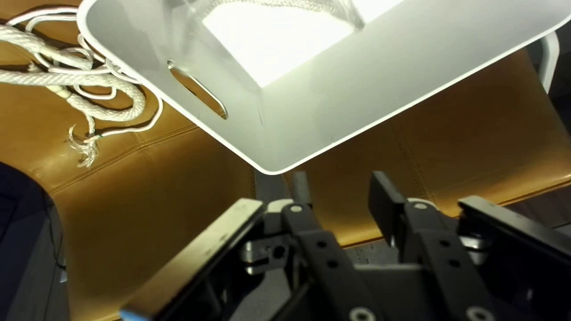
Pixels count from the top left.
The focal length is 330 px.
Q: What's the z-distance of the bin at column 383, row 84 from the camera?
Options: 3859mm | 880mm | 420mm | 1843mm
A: 420mm
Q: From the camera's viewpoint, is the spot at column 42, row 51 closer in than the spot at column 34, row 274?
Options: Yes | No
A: Yes
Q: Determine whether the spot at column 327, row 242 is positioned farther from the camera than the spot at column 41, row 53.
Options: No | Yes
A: No
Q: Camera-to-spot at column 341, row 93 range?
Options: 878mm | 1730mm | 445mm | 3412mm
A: 445mm
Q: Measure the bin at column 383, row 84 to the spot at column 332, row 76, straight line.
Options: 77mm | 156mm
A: 77mm
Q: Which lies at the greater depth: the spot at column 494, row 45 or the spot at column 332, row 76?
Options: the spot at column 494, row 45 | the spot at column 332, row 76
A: the spot at column 332, row 76
